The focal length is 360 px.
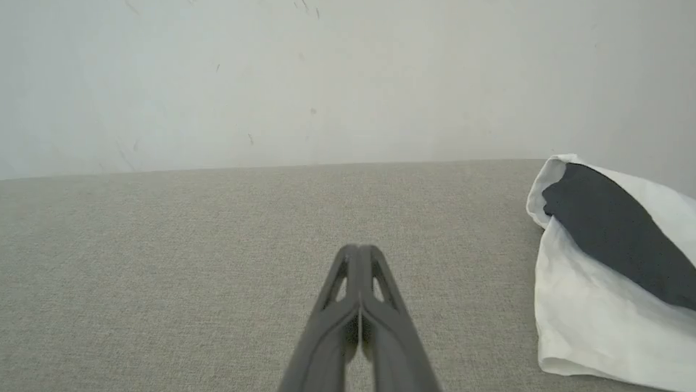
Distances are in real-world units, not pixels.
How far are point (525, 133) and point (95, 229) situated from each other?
2.144 feet

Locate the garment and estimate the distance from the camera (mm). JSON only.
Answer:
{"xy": [625, 312], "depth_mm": 221}

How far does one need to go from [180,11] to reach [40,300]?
47.7 cm

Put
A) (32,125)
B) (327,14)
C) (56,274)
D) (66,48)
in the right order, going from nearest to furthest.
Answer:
(56,274)
(327,14)
(66,48)
(32,125)

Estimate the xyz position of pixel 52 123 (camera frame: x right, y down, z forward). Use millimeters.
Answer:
(-572, -140, 699)

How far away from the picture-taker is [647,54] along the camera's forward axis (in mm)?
549

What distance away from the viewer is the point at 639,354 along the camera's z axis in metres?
0.198

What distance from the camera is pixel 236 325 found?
0.253 meters

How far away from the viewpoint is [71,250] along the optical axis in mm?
342

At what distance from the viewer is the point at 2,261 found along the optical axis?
337mm

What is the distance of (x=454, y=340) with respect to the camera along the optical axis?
0.770ft

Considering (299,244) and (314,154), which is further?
(314,154)

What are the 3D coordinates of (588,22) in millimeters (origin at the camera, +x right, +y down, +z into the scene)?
(371, -269, 536)

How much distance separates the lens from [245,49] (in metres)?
0.601

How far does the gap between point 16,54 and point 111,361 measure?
687 mm

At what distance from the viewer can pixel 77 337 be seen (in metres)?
0.254

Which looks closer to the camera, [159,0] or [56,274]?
[56,274]

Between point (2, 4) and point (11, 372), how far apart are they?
2.181 ft
